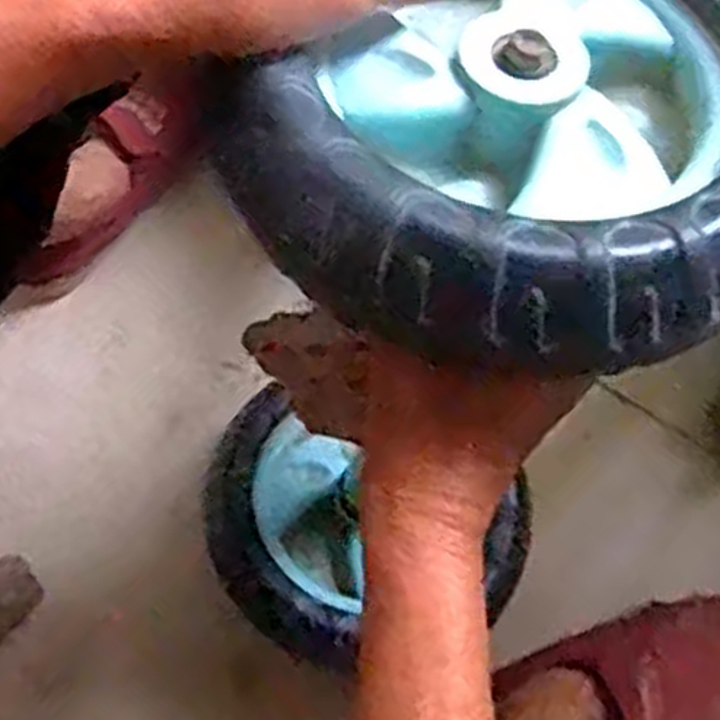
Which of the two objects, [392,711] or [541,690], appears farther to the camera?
[541,690]

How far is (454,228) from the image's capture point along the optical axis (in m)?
0.29

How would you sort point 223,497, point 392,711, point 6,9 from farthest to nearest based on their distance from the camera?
point 223,497, point 392,711, point 6,9

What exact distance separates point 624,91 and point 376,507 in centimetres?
16.8

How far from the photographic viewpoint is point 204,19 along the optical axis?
11.48 inches

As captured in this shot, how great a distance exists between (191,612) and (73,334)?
20.8 centimetres

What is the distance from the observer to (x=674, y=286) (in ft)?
0.97

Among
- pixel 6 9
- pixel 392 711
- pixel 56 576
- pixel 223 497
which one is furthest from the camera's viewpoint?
pixel 56 576

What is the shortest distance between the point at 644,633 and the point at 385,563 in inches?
16.22

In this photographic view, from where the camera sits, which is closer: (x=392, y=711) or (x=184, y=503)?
(x=392, y=711)

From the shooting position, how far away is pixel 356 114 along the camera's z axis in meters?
0.33

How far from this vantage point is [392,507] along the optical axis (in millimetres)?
342

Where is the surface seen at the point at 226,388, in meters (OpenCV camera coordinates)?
(-0.094, 0.019, 0.750)

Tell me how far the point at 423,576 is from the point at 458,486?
30 mm

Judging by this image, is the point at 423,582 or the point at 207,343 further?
the point at 207,343

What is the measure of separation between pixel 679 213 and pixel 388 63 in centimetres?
10.5

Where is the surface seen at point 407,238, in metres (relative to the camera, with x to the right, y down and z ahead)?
(0.013, -0.034, 0.290)

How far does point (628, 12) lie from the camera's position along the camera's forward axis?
0.36m

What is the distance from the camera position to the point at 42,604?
0.72 metres

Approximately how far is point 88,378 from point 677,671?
0.43 metres

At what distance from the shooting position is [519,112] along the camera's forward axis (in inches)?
13.23

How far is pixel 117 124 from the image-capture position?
2.257 ft

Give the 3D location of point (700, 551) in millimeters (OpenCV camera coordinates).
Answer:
(231, 128, 752)
